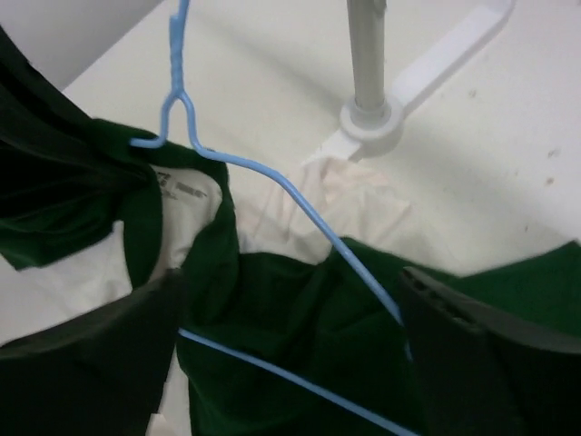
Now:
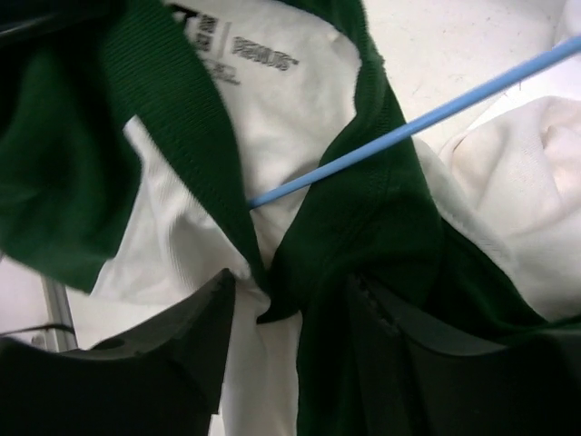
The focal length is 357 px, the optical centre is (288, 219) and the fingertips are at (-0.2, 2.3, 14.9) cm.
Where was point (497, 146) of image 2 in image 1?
[303, 178]
